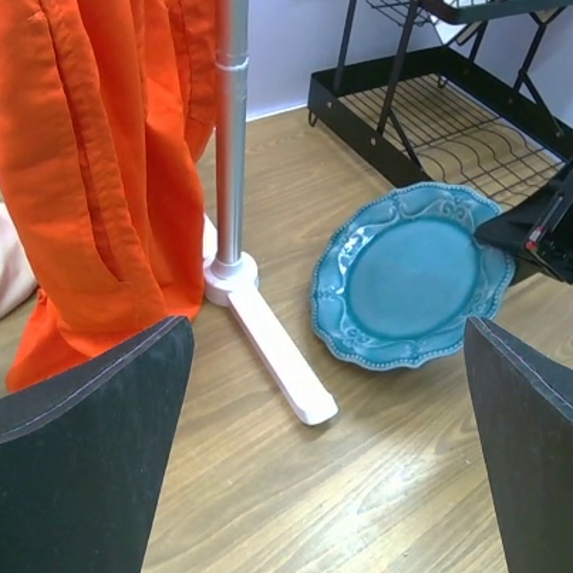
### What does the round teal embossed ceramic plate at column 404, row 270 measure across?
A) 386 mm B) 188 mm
B

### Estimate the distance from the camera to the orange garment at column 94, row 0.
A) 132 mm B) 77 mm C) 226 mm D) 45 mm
C

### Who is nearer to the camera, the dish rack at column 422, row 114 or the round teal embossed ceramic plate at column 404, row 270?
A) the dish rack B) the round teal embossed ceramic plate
B

